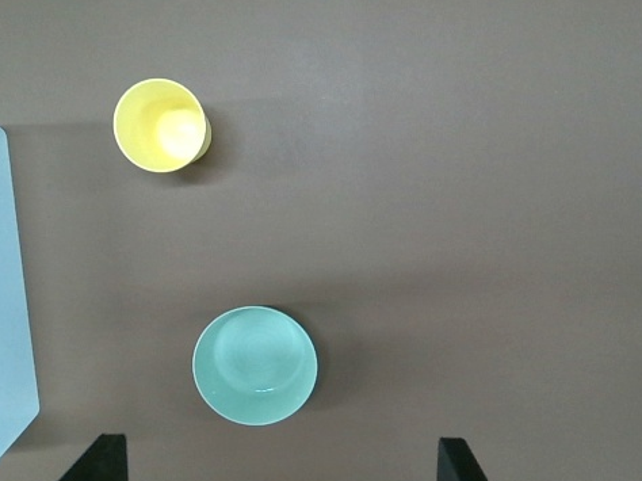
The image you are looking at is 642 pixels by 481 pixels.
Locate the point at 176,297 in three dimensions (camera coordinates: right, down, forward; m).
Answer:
(-0.148, 0.059, 0.539)

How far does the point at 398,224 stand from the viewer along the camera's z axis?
0.533m

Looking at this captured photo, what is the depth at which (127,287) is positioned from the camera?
0.537 meters

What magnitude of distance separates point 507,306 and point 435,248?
0.099 m

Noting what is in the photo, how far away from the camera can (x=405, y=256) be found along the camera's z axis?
538 mm

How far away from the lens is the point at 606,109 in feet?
1.710

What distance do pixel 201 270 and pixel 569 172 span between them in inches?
15.20

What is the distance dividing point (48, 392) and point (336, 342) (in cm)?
31.1

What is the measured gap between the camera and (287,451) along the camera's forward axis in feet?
1.854

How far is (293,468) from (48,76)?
0.474 m

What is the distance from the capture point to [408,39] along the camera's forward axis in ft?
1.669

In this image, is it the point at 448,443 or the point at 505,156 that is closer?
the point at 448,443

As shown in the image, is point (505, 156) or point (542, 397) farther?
point (542, 397)

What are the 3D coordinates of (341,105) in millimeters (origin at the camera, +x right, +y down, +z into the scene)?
(21, -132, 516)

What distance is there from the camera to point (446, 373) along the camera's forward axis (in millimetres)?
555

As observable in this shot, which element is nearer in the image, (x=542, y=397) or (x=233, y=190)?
(x=233, y=190)

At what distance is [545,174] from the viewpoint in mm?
529

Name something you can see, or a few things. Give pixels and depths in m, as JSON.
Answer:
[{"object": "bowl", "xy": [255, 367], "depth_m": 0.550}]
